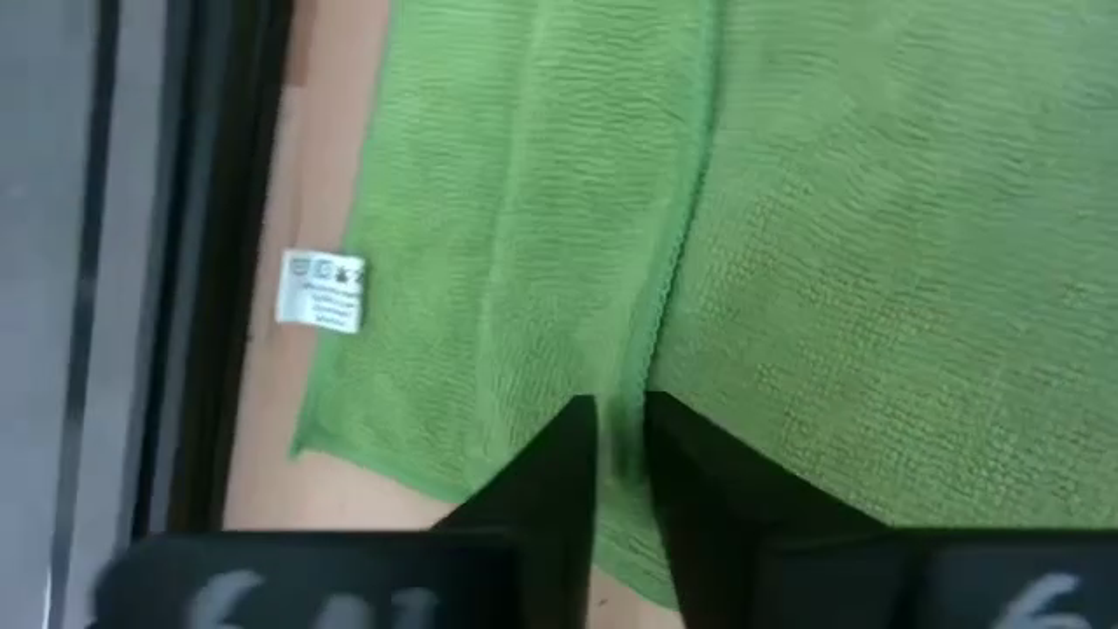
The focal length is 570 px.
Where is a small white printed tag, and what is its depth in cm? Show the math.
Location: (324, 290)
Edges: (316, 327), (327, 251)
Size in the image = √((327 − 316)² + (327 − 251)²) = 77 px
True size ≈ 2.1 cm
Depth = focal length × true size / size in the image = 570 × 2.1 / 77 = 15.5 cm
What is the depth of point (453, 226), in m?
0.137
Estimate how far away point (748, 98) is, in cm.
11.6
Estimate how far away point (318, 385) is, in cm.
15.9
